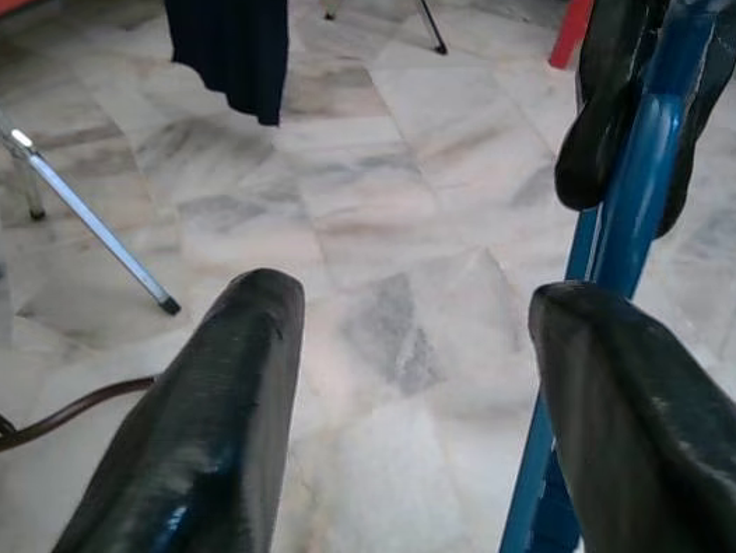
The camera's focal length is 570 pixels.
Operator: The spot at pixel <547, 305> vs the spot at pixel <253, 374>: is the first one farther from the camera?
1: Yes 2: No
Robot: 1
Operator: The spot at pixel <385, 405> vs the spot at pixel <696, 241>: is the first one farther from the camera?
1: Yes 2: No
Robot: 2
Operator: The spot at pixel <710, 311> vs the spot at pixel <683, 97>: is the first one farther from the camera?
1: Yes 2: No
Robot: 1
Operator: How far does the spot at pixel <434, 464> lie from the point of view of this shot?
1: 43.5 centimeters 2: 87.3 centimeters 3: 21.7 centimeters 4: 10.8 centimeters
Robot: 2
